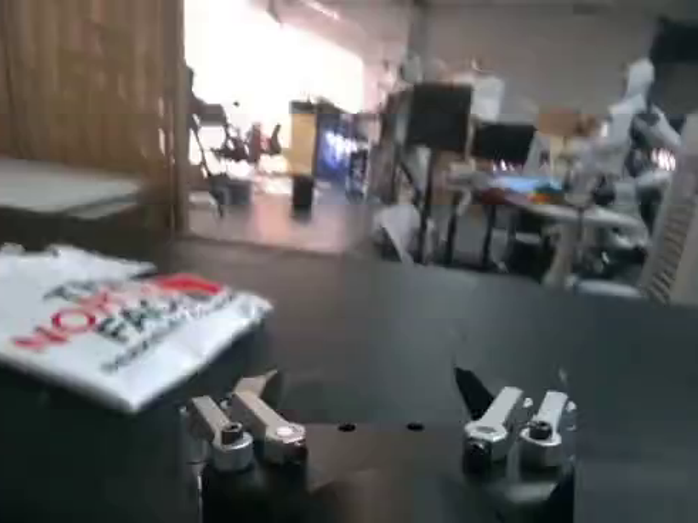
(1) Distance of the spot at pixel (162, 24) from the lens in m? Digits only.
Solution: 1.44
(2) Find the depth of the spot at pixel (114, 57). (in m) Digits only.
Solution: 1.48
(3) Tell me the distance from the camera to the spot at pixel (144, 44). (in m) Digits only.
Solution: 1.46
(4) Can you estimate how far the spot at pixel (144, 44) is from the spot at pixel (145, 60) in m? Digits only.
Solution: 0.05
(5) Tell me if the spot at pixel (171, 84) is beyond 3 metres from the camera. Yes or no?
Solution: No
